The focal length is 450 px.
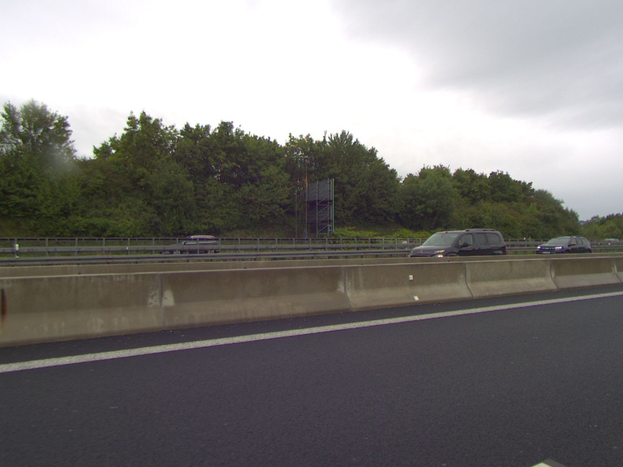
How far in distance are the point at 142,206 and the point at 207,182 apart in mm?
8928

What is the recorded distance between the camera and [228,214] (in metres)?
47.7

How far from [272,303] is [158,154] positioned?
4278 cm

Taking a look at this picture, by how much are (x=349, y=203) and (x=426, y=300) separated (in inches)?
2008

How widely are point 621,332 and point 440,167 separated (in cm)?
7505

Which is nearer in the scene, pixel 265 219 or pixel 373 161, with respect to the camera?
pixel 265 219

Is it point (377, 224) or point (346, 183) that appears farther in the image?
point (377, 224)

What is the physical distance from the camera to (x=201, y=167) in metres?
49.4

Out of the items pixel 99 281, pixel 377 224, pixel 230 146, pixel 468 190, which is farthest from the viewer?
pixel 468 190

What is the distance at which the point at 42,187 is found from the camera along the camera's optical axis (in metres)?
37.4

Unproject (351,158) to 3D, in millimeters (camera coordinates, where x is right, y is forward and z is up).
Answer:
(4998, 58029, 9292)

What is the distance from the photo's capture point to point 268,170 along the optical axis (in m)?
50.1

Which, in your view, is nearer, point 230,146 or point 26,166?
point 26,166

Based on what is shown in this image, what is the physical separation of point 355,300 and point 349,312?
0.43 m

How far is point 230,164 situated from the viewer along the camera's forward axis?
5121 cm

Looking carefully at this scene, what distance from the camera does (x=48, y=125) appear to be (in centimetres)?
4056

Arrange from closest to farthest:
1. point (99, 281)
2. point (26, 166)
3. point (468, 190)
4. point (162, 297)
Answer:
point (99, 281), point (162, 297), point (26, 166), point (468, 190)

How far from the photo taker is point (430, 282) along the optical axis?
32.4 feet

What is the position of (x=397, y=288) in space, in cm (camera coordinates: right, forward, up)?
(171, 922, -106)

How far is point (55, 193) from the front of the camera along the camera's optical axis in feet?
124

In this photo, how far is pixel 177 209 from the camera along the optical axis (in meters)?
43.5

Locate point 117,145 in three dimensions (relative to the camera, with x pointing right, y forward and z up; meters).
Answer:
(-22.91, 50.74, 9.96)

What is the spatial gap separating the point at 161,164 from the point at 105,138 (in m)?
11.5
